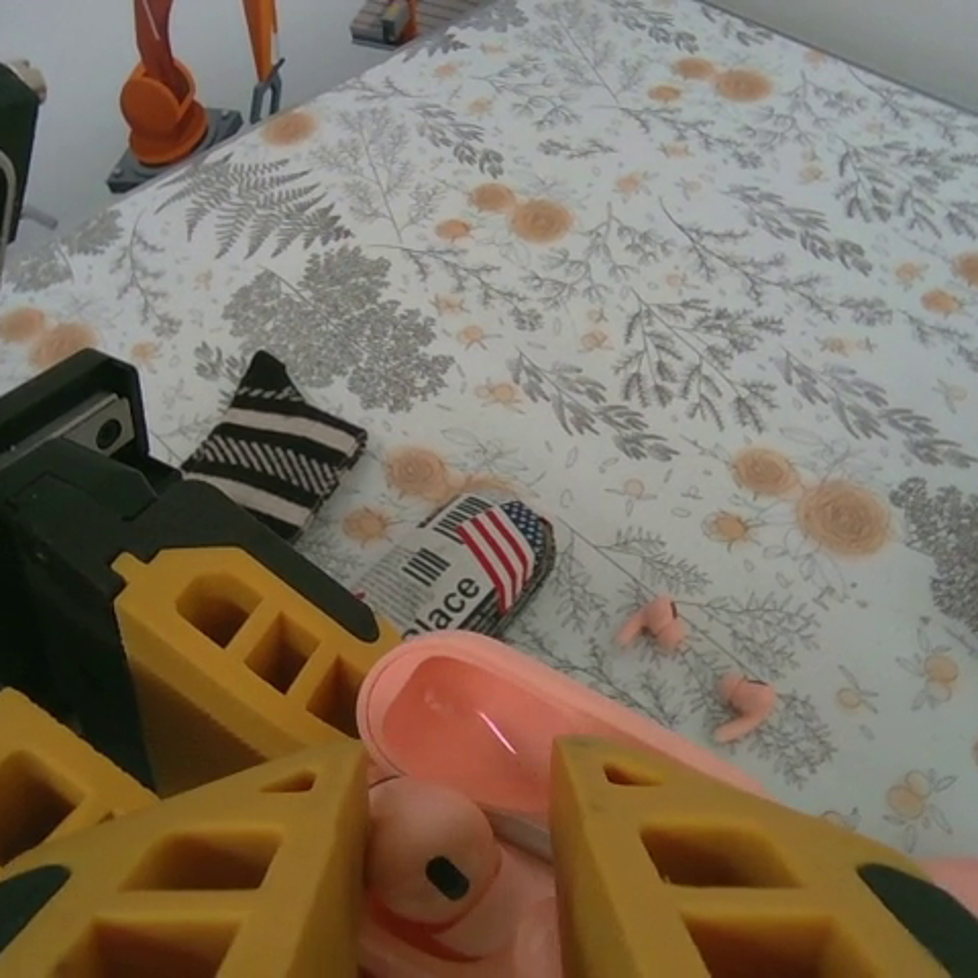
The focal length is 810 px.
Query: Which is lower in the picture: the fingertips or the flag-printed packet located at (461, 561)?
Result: the fingertips
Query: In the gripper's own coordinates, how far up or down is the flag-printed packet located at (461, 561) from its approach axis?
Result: down by 4.3 inches
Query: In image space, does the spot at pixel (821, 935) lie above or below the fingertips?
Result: below
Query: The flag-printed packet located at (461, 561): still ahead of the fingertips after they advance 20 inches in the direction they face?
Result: no
